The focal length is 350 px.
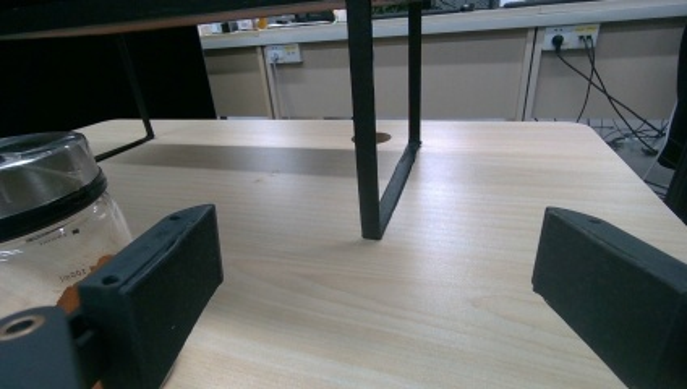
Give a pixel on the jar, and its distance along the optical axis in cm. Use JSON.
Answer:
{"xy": [44, 219], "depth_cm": 13.9}

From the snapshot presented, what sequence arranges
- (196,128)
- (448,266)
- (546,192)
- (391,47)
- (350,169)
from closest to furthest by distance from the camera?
(448,266), (546,192), (350,169), (196,128), (391,47)

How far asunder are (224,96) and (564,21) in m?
1.523

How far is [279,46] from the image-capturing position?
1579 mm

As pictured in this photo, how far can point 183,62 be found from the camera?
147.4cm

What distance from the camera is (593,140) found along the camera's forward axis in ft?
1.437

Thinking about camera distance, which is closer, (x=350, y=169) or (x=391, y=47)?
(x=350, y=169)

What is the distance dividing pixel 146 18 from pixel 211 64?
1723 mm

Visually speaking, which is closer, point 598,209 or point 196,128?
point 598,209

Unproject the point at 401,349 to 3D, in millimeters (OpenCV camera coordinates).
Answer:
(29, 76, 174)

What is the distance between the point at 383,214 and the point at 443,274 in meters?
0.084

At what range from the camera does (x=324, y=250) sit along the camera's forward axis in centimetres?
26.2

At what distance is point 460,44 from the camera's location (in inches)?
52.95

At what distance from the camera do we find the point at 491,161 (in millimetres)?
397

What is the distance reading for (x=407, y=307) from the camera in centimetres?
20.1

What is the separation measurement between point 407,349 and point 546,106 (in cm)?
147.4

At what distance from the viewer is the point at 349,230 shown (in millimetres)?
288

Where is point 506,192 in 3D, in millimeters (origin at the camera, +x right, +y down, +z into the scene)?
(152, -3, 328)
